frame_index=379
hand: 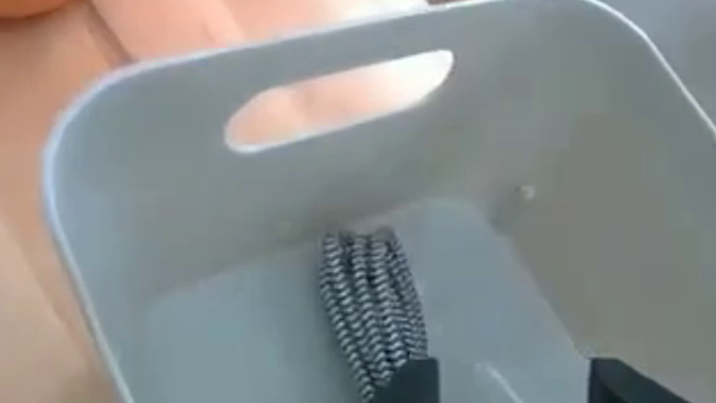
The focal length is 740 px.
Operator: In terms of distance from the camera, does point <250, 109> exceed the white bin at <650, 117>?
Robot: Yes
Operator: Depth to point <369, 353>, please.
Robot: 7.3 in
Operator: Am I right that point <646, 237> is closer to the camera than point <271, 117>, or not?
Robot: Yes
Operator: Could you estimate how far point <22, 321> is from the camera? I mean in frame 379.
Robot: 7.2 in
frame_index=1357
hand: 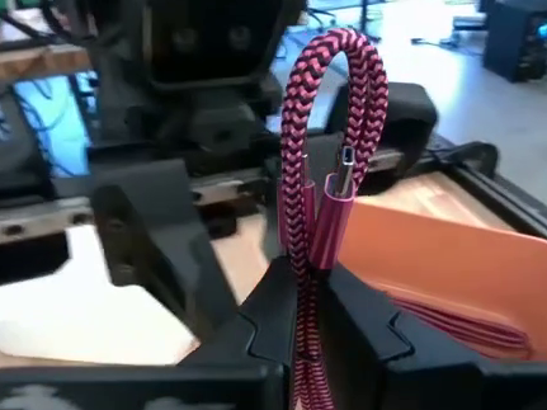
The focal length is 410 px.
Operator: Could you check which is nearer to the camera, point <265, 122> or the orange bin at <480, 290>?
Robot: Point <265, 122>
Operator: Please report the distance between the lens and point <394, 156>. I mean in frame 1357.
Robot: 7.5 in
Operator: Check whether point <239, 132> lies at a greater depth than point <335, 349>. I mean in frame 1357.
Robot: Yes
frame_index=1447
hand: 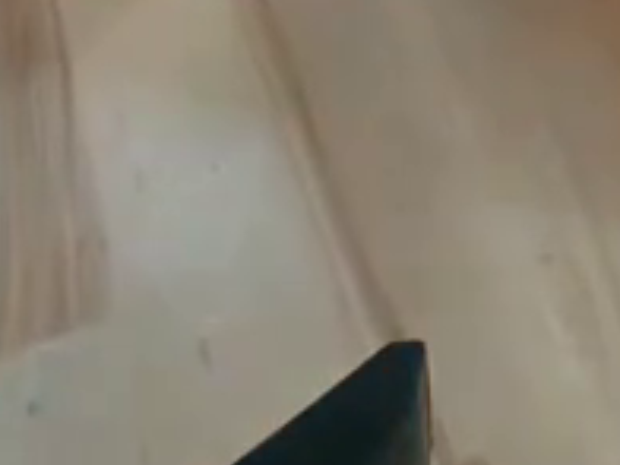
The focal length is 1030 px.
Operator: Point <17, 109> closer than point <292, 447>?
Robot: No
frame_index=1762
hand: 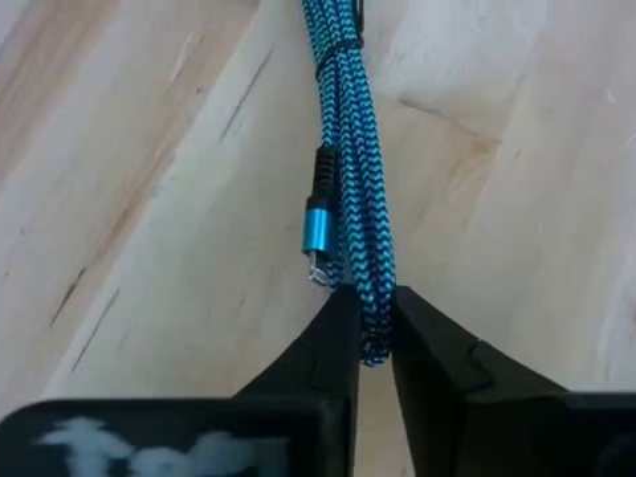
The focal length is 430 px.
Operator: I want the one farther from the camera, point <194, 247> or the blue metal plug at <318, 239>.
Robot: Point <194, 247>
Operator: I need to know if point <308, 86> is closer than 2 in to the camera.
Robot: No
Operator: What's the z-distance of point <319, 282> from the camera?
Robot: 4.4 in
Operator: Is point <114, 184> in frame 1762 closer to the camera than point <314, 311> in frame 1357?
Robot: No
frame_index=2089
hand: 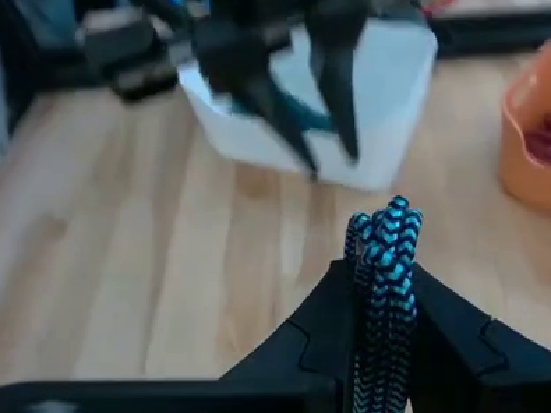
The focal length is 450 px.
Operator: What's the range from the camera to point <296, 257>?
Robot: 13.5 in
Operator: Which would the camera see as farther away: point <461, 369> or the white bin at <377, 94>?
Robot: The white bin at <377, 94>
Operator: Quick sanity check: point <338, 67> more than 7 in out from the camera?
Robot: Yes
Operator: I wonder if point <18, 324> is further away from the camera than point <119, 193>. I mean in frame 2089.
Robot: No
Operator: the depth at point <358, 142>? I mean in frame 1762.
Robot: 4.5 in
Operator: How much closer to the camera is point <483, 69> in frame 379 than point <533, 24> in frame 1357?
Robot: 104.2 in
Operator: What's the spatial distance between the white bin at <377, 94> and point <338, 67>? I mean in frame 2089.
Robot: 8.5 in
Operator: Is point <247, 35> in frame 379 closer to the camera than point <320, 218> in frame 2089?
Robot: Yes
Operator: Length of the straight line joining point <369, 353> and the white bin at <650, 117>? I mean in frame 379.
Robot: 3.6 in
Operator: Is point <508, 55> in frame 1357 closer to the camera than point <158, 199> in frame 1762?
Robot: No
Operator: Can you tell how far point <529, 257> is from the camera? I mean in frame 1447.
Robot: 9.4 in
